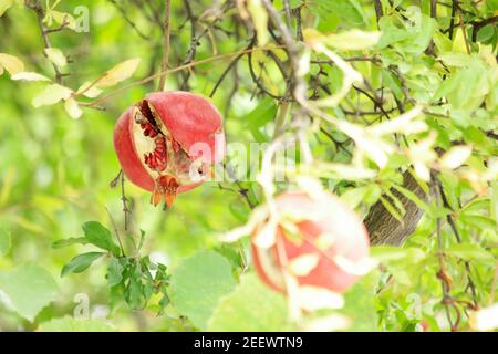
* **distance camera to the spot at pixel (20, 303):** 93.6 cm
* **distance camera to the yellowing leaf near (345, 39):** 84.3 cm
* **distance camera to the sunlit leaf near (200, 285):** 96.7 cm
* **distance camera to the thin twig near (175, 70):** 103.7 cm
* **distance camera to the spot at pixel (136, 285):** 113.7 cm
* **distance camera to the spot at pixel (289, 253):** 81.1 cm
